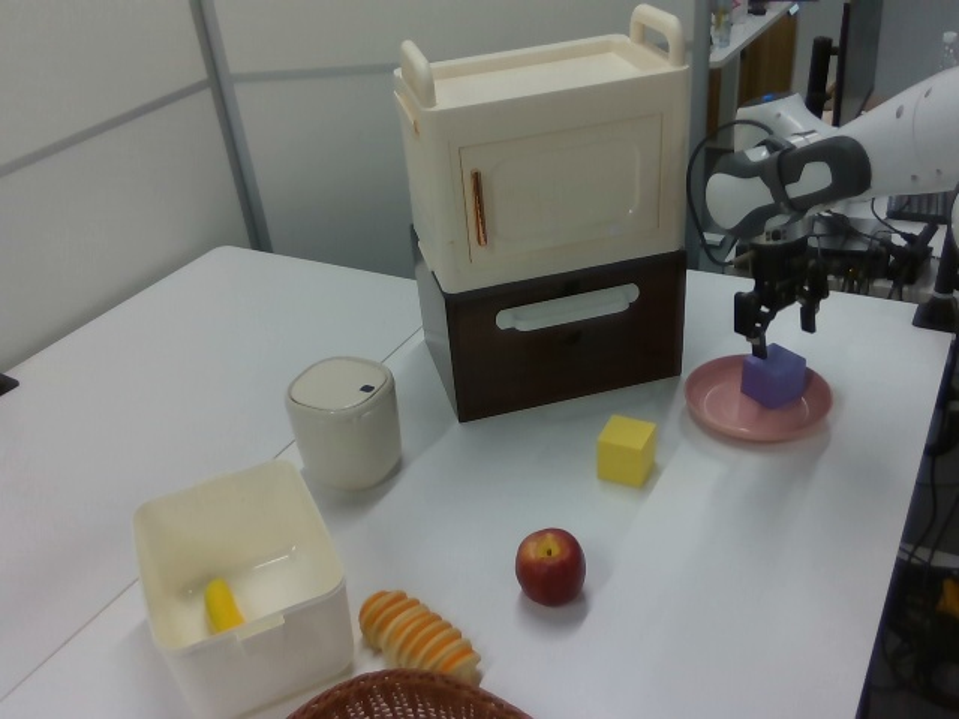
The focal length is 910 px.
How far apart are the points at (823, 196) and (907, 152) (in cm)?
10.0
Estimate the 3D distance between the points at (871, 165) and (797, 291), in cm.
38.5
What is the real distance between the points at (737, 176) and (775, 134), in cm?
12.3
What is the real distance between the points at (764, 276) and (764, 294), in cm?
2.6
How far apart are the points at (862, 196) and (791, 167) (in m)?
0.08
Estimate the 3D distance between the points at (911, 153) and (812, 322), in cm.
47.9
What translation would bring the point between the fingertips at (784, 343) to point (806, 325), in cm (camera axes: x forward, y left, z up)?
1.1, -3.6, 2.6
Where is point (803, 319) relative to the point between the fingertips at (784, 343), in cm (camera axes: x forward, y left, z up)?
1.2, -3.2, 3.4
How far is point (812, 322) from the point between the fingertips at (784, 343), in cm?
4.9
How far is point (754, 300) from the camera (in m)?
1.21
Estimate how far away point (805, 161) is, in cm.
92.2
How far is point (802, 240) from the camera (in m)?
1.19
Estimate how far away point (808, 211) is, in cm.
106.1
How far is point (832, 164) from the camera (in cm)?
89.0
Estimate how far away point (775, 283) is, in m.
1.22
